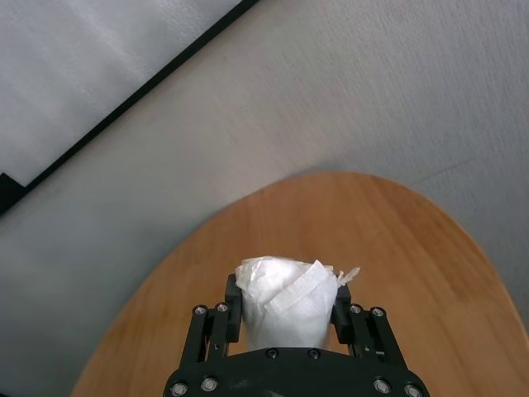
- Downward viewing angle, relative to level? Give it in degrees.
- about 28°
